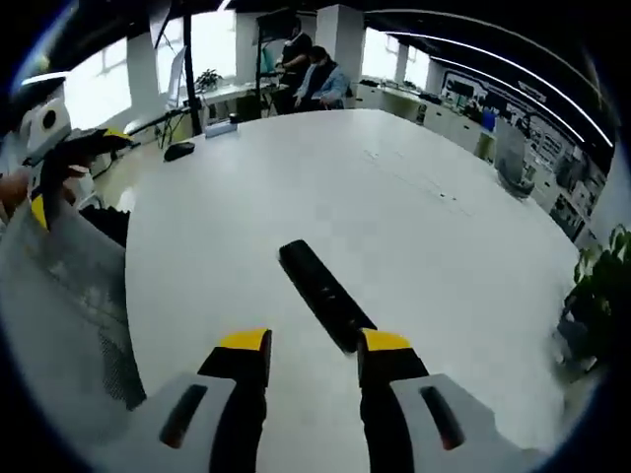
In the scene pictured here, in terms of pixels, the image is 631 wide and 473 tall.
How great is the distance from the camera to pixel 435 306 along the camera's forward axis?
0.212m

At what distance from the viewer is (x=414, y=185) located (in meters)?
0.401

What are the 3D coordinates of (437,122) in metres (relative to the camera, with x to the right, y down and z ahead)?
(1.531, -1.412, 1.946)

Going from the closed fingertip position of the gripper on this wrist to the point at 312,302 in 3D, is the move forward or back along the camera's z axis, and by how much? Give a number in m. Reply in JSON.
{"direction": "forward", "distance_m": 0.088}

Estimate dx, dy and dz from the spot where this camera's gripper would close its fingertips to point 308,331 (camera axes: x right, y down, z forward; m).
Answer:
(-0.017, 0.042, 0.069)

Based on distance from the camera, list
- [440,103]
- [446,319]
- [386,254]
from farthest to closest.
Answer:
1. [440,103]
2. [386,254]
3. [446,319]

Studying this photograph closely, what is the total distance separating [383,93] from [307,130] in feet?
9.006

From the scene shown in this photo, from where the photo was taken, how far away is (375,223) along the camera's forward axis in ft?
1.020

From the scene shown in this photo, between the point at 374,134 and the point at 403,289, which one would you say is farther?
the point at 374,134

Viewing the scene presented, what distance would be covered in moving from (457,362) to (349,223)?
247 millimetres

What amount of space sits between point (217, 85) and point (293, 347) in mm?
3338

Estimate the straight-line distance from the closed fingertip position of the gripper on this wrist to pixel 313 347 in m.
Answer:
0.080

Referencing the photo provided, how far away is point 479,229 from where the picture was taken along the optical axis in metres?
0.316

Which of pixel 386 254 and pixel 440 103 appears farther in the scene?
pixel 440 103

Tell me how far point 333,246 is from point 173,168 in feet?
1.560

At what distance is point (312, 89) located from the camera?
5.569ft

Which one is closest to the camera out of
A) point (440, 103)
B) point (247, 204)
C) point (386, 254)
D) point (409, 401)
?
point (409, 401)

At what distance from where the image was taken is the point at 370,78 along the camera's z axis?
136.43 inches

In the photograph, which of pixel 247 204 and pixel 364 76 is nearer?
pixel 247 204

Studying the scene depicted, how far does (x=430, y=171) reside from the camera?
1.513 feet

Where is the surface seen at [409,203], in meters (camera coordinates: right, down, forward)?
(0.178, -0.061, 0.352)

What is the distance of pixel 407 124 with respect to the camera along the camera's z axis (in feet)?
2.667

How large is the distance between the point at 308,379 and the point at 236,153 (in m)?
0.516

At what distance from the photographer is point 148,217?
30.7 centimetres

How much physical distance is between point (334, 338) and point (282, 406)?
0.290 feet

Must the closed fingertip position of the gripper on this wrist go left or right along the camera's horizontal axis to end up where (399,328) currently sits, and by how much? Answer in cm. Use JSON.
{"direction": "right", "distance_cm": 8.3}

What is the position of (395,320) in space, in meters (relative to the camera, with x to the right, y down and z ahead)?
(0.091, 0.094, 0.204)
